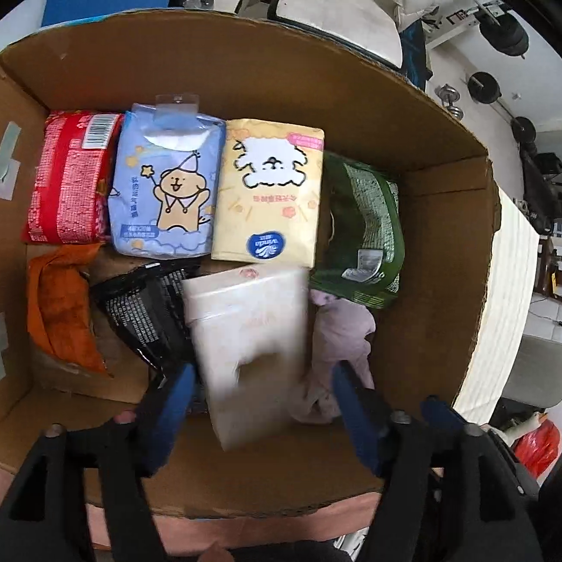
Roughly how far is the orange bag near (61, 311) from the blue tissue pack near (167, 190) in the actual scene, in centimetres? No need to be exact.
10 centimetres
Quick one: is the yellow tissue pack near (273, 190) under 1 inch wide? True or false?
false
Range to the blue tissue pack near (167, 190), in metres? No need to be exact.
0.14 metres
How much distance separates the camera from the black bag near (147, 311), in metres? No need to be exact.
0.17 metres
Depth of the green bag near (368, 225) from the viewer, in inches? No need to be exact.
6 inches
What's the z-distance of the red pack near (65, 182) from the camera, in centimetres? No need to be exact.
13 centimetres
